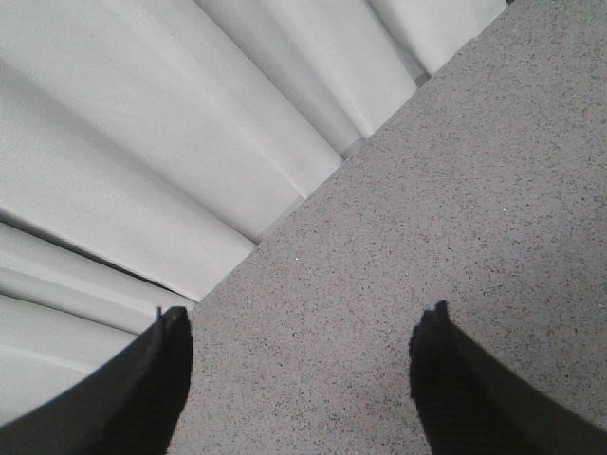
Need depth of the spot at pixel [350, 298] from the camera. Report lengths in millimetres.
499 mm
I need the actual distance from the spot at pixel [410, 309] to the spot at pixel [456, 284], not the on-screen one. Report lengths in millimetres.
51 mm
nearer the camera? the spot at pixel [449, 266] or the spot at pixel [221, 287]
the spot at pixel [449, 266]
Estimate how far from the lens the spot at pixel [456, 284] is. Report lengths in millimetres.
451 mm
depth of the spot at pixel [410, 309]
Report lengths in millimetres.
462 mm
The spot at pixel [489, 121] closer than 900 mm to the lens?
yes
